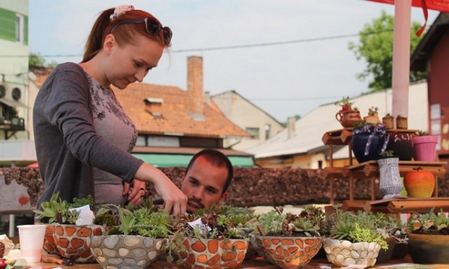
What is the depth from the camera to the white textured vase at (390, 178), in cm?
310.9
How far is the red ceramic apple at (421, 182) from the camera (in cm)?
323.2
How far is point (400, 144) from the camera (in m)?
3.199
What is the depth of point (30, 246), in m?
1.724
